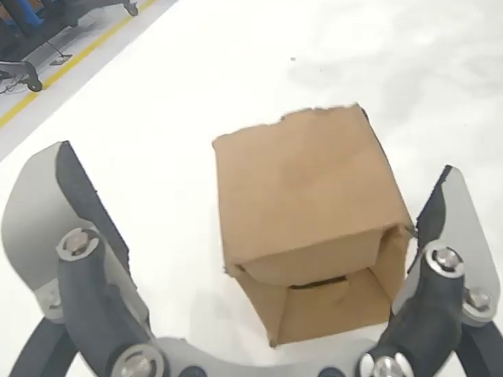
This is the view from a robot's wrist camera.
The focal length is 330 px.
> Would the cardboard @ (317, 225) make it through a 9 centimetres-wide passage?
yep
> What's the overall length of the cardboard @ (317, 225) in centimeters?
It measures roughly 11.4 centimetres.
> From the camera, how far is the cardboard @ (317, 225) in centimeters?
Roughly 12.0 centimetres.
